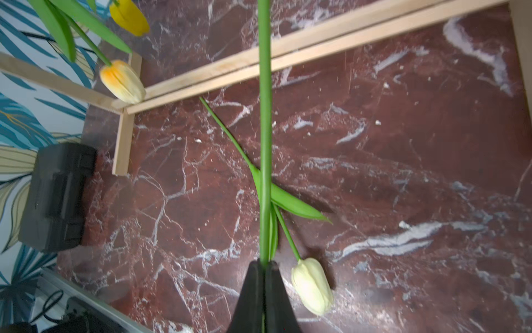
Query: What gripper opening do I need for the cream-white tulip seen at x=309, y=280, in millimeters? Return JSON.
Result: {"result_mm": 31}
Query: ok so the yellow flower seen at x=120, y=80 and the cream-white tulip seen at x=309, y=280, which one is further away from the camera in this shot
Return JSON.
Result: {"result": "yellow flower"}
Query: How much is the distance from the yellow flower seen at x=120, y=80 to the cream-white tulip seen at x=309, y=280, in millimeters? Return JSON.
Result: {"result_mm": 331}
